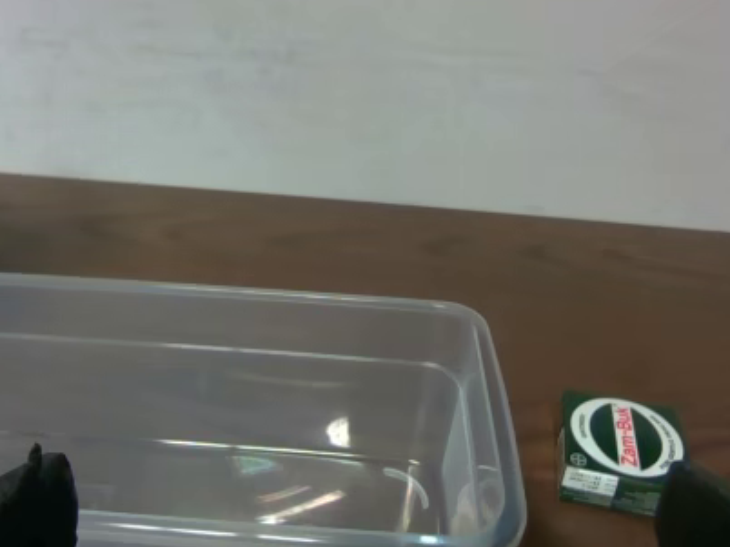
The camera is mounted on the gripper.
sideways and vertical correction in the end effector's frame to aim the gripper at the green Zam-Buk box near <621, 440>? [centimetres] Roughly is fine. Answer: You'd move 13 centimetres to the right and 12 centimetres down.
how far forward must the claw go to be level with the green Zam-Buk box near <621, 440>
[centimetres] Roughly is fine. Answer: 17 centimetres forward.
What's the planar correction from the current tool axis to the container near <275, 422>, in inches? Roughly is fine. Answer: The in-plane displacement from the gripper axis to the container near <275, 422> amounts to 2 inches to the left and 5 inches down.
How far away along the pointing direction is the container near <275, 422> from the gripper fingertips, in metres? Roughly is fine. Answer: Around 0.18 metres forward.
